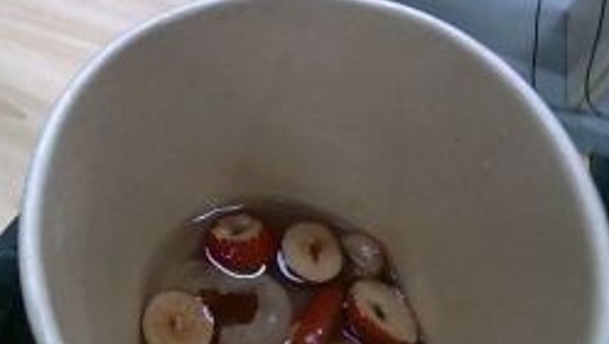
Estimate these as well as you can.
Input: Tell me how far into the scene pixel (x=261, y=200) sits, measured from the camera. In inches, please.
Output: ~5.6 inches
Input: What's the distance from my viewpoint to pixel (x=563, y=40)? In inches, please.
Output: ~67.5 inches
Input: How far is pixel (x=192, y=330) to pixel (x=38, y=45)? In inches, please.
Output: ~12.3 inches
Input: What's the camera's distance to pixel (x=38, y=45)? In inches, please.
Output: ~13.5 inches
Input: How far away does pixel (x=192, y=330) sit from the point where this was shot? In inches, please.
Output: ~4.0 inches
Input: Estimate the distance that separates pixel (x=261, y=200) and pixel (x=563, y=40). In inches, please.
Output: ~71.0 inches
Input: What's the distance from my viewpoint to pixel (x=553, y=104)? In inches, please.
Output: ~58.9 inches
